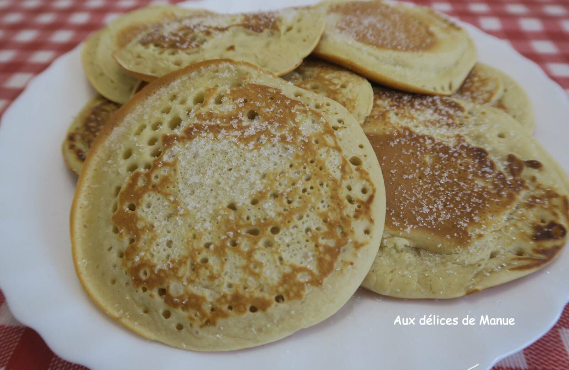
### Test: the pancake with holes at (225, 209) width greater than 20 centimeters?
no

### Quick one: depth of the pancake with holes at (225, 209)?
19.2 centimeters

